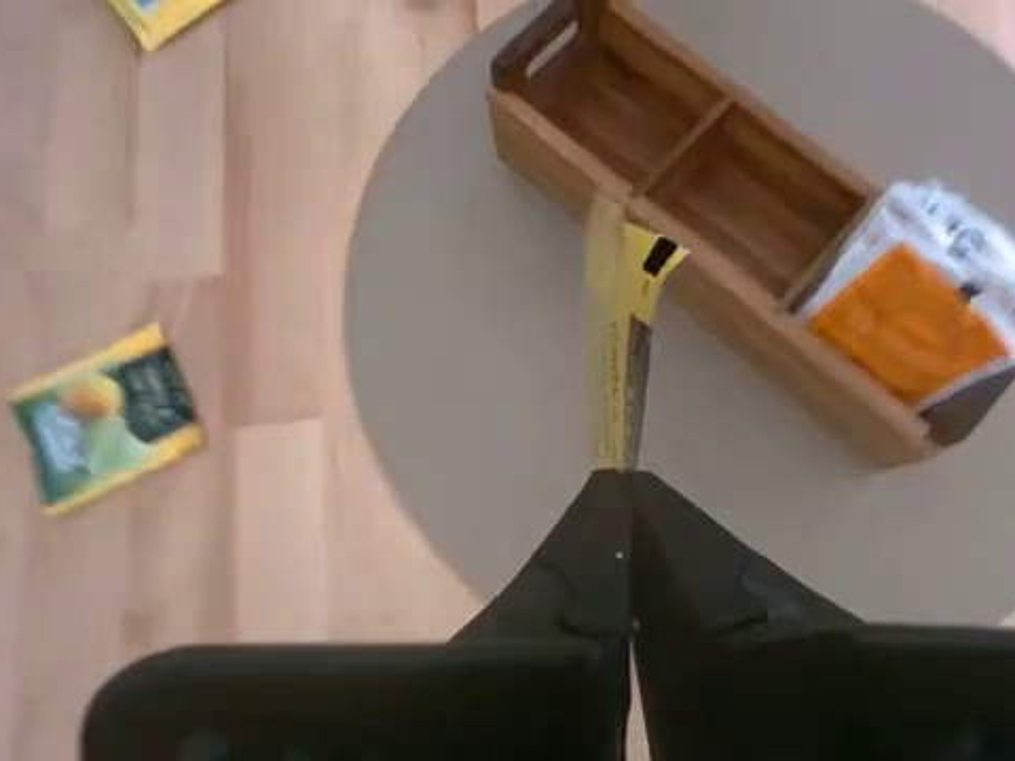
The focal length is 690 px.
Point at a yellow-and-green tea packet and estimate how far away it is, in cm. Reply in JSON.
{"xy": [106, 415], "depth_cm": 32.1}
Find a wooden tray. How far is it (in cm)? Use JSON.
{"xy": [622, 123], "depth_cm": 34.1}
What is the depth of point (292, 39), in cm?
37.0
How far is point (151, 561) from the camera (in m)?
0.307
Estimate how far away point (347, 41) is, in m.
0.368
